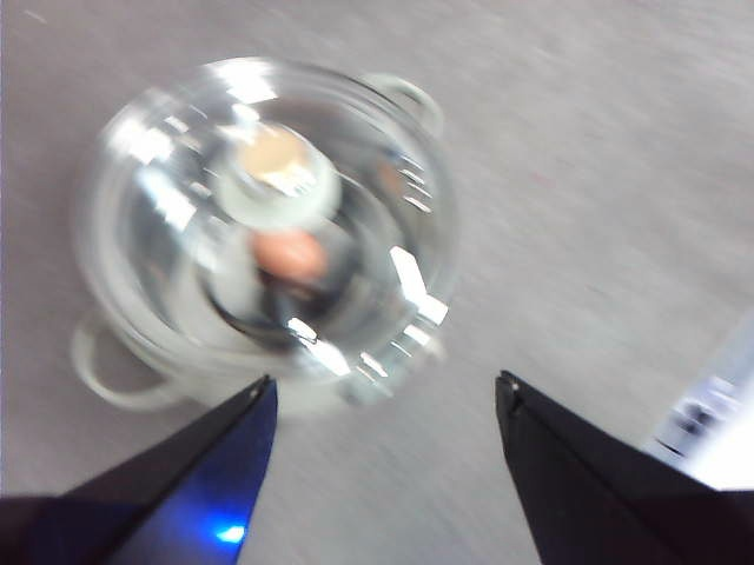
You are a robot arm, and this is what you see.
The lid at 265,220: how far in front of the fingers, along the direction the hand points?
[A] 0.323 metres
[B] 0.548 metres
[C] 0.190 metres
[C] 0.190 metres
